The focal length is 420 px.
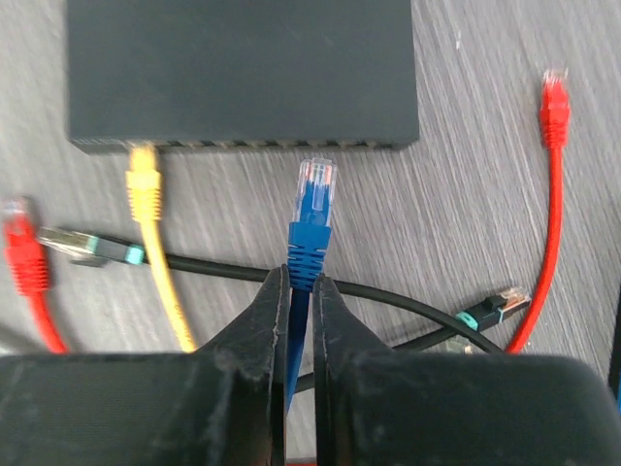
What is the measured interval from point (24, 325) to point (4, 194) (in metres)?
0.06

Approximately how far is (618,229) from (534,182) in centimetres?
6.4

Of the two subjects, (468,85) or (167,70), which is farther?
(468,85)

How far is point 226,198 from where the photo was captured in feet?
0.69

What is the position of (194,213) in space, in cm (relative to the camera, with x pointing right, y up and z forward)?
(-5.7, 1.0, 20.6)

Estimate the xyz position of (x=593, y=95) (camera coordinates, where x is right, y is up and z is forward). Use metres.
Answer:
(0.173, 0.084, 0.253)

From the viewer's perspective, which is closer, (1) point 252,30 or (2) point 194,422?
(2) point 194,422

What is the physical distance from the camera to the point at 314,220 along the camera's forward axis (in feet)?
0.45

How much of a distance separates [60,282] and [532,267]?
0.25m

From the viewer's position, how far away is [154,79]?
0.18 meters

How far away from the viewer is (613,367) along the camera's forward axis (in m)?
0.24

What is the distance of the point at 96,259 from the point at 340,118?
129mm

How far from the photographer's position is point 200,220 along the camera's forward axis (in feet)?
0.68

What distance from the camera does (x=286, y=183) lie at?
21.5 cm

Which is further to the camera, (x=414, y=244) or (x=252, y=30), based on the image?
(x=414, y=244)

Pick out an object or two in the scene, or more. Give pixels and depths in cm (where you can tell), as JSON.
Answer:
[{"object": "black switch", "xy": [238, 69], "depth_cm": 18.8}, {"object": "yellow cable", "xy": [146, 189]}, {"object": "blue plug", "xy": [315, 193], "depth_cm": 13.7}]

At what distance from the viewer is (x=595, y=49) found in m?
0.26

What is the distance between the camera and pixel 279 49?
0.19 m
